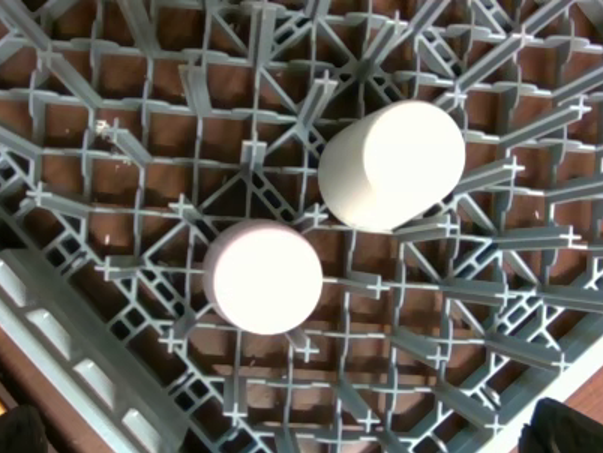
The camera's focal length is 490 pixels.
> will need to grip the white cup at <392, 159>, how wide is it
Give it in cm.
6.0
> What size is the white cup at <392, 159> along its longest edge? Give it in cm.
9.1
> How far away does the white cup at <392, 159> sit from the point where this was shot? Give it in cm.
25.7
